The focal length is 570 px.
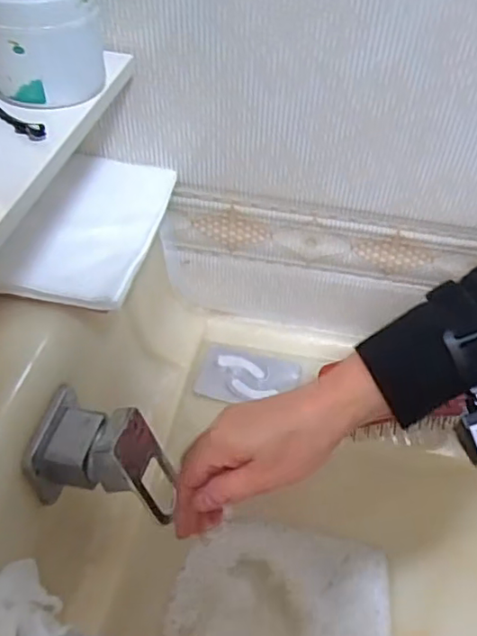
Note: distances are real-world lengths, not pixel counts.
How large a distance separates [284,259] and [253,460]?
22.8 centimetres

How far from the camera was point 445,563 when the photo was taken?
1.744ft

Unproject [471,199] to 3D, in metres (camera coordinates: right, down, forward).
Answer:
(0.191, -0.097, 0.452)

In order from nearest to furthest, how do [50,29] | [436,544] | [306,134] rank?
[50,29]
[306,134]
[436,544]

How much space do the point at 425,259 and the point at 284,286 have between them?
13.7cm

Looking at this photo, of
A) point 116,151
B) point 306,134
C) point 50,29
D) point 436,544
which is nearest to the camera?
point 50,29

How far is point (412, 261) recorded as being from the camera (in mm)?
512

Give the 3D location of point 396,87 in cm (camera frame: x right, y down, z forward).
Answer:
(11.4, -16.6, 39.5)

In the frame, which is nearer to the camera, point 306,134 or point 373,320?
point 306,134

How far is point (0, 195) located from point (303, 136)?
236 millimetres

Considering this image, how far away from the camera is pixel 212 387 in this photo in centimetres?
55.9

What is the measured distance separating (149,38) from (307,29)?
0.114m

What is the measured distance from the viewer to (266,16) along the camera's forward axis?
1.233ft

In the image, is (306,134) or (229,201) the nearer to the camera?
(306,134)

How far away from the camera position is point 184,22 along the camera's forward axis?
1.280 ft

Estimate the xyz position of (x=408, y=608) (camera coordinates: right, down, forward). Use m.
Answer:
(0.157, 0.265, 0.537)

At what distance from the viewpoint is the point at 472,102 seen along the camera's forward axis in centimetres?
39.4

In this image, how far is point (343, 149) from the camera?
0.440 metres

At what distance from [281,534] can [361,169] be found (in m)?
0.377

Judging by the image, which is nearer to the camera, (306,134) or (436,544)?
(306,134)

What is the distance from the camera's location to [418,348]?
351mm

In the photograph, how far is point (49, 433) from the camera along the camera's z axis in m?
0.394

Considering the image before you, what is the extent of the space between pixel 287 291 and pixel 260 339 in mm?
60
